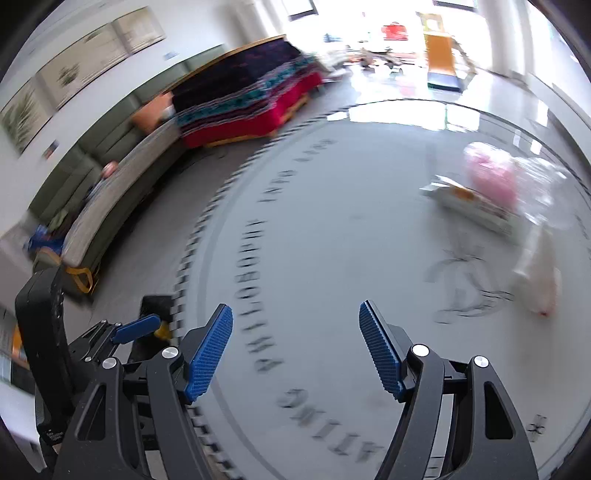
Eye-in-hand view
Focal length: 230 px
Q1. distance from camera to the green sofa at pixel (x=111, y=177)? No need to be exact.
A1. approximately 120 centimeters

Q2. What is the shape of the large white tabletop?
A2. The large white tabletop is rounded.

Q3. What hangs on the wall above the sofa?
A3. Framed pictures hang on the wall above the sofa.

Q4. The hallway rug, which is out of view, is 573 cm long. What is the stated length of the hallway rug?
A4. 573 cm

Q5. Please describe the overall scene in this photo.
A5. The photo shows an indoor room with a large white tabletop, marked with dark lettering around its edge and holding a few packaged items. Black gripper jaws with blue pads appear in the foreground. A long sofa stands along the wall on the left, below framed pictures, and bright windows are visible in the background.

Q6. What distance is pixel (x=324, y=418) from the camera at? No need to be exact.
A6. approximately 15 centimeters

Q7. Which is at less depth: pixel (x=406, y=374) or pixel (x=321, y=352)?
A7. pixel (x=406, y=374)

